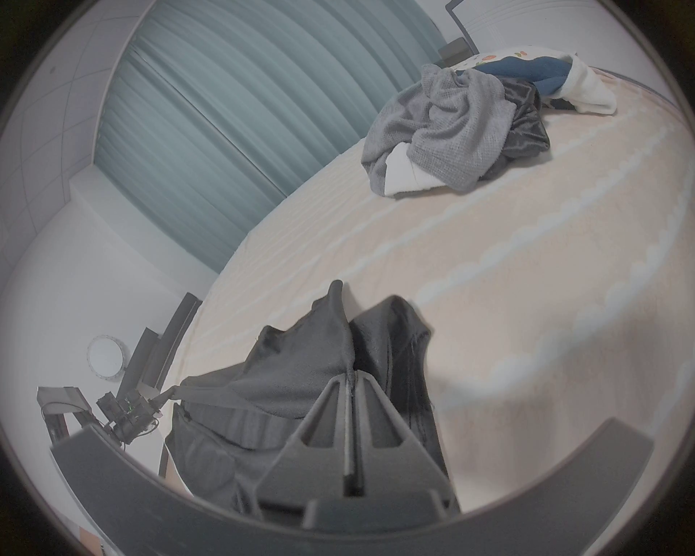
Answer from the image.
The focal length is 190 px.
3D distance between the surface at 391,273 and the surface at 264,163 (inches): 64
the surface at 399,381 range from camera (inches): 4
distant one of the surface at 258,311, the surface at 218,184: surface at 218,184
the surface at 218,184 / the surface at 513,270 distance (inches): 80
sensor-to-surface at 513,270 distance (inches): 4
